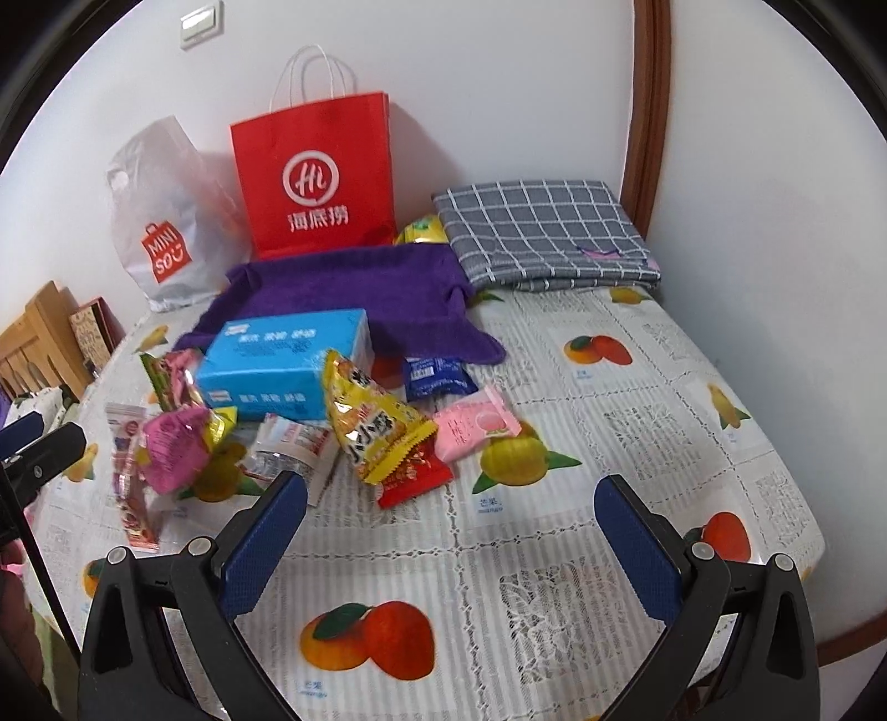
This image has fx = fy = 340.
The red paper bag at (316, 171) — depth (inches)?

15.5

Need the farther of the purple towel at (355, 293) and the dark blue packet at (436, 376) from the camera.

purple towel

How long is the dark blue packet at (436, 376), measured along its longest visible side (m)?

0.058

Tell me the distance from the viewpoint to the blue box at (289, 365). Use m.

0.249

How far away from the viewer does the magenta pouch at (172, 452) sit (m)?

0.189

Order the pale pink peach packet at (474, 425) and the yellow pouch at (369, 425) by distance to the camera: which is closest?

yellow pouch

